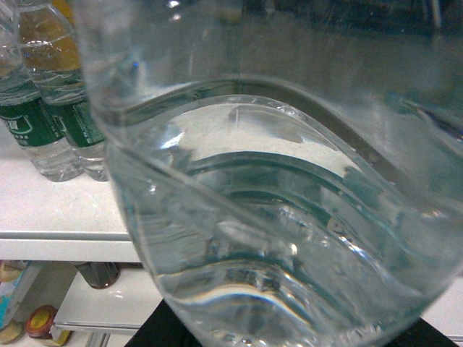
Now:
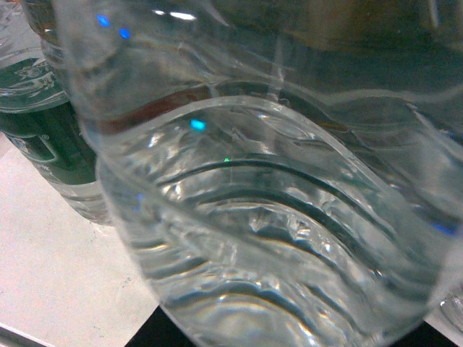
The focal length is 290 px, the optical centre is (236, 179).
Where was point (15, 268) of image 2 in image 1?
[7, 210]
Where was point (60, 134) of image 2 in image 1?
[33, 115]
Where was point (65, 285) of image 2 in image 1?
[40, 210]
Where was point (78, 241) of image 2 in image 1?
[45, 191]
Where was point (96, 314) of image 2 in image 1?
[60, 216]
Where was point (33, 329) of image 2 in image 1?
[24, 229]
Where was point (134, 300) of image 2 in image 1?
[82, 207]
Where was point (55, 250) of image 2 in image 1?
[31, 198]
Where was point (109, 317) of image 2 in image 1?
[68, 216]
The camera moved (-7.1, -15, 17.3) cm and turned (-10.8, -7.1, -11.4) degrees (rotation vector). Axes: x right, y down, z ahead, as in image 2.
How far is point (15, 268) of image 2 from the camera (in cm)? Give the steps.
Match in image 1: (7, 210)
Lens distortion: small
With the camera's turn undone = (7, 210) rotated by (10.8, 7.1, 11.4) degrees = (62, 116)
Shift in y = 116 − 268 = -152 px
Pixels from centre = 116 − 179 = -63 px
Depth = (focal length × move down − pixels from centre × move ahead) ÷ shift = (290 × (-15) − (-63) × 17.3) ÷ (-152) = (-4350 − (-1089.9)) ÷ (-152) = -3260.1 ÷ (-152) = 21.4 cm
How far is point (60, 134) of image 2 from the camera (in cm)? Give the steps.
Match in image 1: (33, 115)
Lens distortion: small
With the camera's turn undone = (33, 115) rotated by (10.8, 7.1, 11.4) degrees = (92, 25)
Shift in y = 25 − 134 = -109 px
Pixels from centre = 25 − 179 = -154 px
Depth = (focal length × move down − pixels from centre × move ahead) ÷ shift = (290 × (-15) − (-154) × 17.3) ÷ (-109) = (-4350 − (-2664.2)) ÷ (-109) = -1685.8 ÷ (-109) = 15.5 cm
